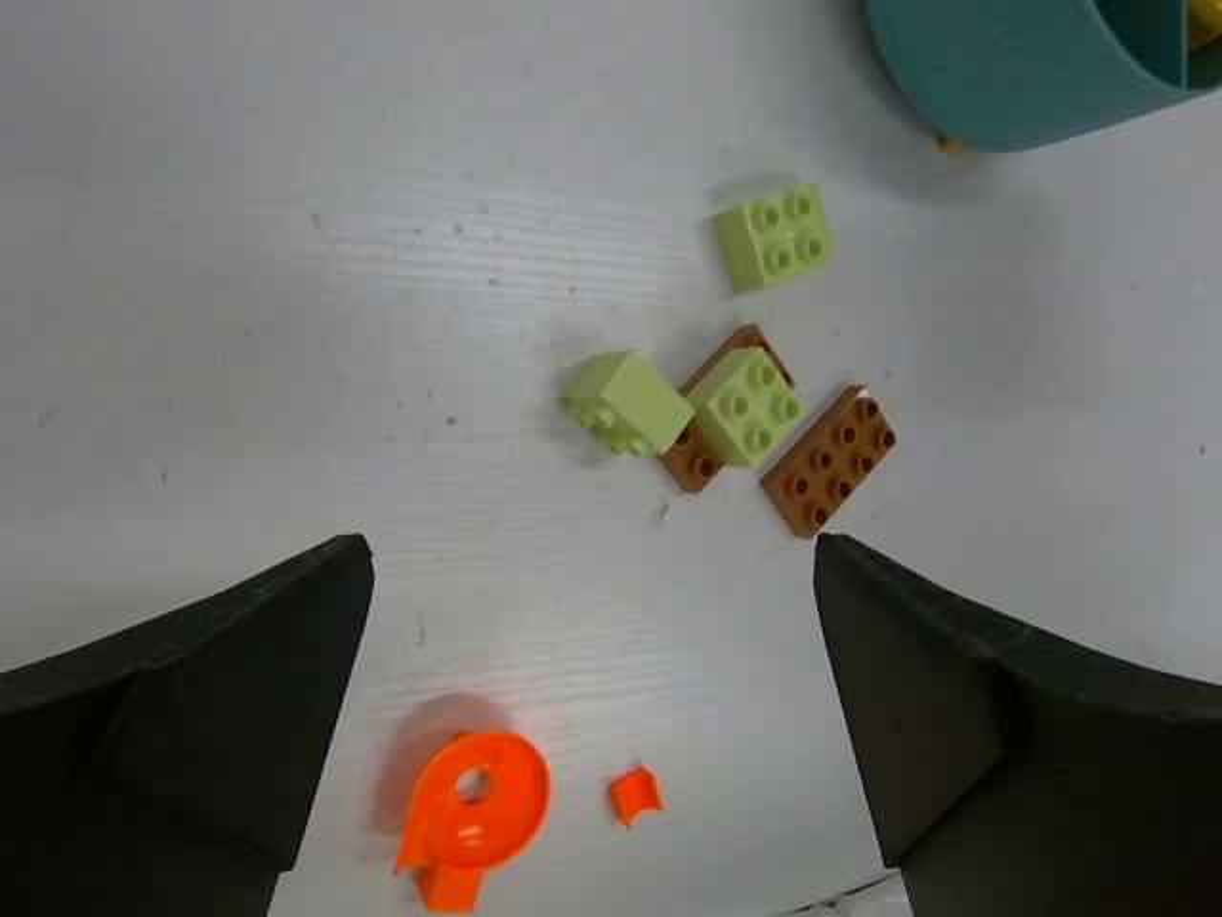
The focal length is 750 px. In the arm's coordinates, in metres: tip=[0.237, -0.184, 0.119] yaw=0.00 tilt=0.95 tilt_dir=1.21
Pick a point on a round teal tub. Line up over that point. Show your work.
Round teal tub: at (1003, 75)
Going straight down, the gripper lands at: (449, 512)
Offset right in the picture ≈ 0.188 m
Offset up in the picture ≈ 0.156 m
Picture right, in the arm's axes = (cos(yaw), sin(yaw)) = (cos(0.00), sin(0.00)) = (1.000, 0.000)
Picture up, in the arm's axes = (-sin(yaw), cos(yaw)) = (0.000, 1.000)
Move = offset right × picture right + offset up × picture up = 0.188 × (1.000, 0.000) + 0.156 × (0.000, 1.000) = (0.188, 0.156) m
New position = tip + move = (0.237, -0.184) + (0.188, 0.156) = (0.425, -0.028) m
Distance to move = √(0.188² + 0.156²) = 0.244 m
Lined up already (within 0.02 m)? 0.244 ≥ 0.02, so no
